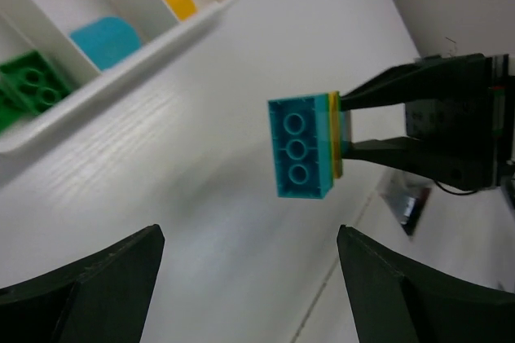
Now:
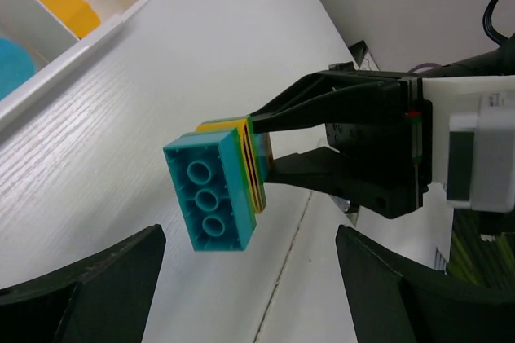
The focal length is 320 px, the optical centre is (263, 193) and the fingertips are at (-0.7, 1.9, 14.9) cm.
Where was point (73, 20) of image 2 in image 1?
[176, 6]
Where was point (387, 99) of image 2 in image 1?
[471, 72]
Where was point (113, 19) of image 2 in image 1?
[212, 5]
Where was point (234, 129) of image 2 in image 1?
[326, 93]
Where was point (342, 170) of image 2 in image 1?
[419, 148]
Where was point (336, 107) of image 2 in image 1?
[420, 84]
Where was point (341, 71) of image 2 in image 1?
[426, 60]
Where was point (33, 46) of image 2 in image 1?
[140, 27]
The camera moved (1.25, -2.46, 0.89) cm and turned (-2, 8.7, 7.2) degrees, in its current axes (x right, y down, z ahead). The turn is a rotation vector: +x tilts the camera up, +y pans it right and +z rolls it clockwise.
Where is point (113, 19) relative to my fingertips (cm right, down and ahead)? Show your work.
Match in image 1: (212, 5)
Lens distortion: small
Without the rotation = (212, 5) rotated by (2, -8.7, -7.2) degrees = (133, -7)
Shift in y = -7 − 19 = -26 px
Pixels from centre = -7 − 193 = -200 px
Depth = (focal length × move down − pixels from centre × move ahead) ÷ shift = (320 × (-2.46) − (-200) × 0.89) ÷ (-26) = (-787.2 − (-178)) ÷ (-26) = -609.2 ÷ (-26) = 23.4 cm
Right of the camera ≈ -11.1 cm
Down from the camera ≈ -12.9 cm
From the fingertips = (right, down, depth) − fingertips = (-11.1, -12.9, 23.4) − (-0.7, 1.9, 14.9) = (-10.4, -14.8, 8.5) cm
Would closing now pinch that exact spot? no
